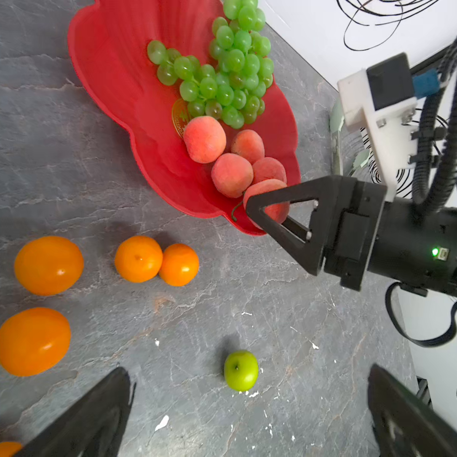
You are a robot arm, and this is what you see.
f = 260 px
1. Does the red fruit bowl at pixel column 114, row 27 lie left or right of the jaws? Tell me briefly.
Hmm, left.
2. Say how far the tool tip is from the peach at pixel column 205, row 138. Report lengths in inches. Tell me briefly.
Around 7.9 inches, I'd say.
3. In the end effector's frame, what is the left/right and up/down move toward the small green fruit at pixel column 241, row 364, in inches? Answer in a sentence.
It's 0.3 inches left and 4.4 inches down.
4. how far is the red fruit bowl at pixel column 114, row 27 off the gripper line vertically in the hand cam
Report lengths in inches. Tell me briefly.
Roughly 5.2 inches up.
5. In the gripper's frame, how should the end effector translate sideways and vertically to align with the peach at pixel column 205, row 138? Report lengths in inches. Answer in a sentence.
Go 1.6 inches left and 2.0 inches up.
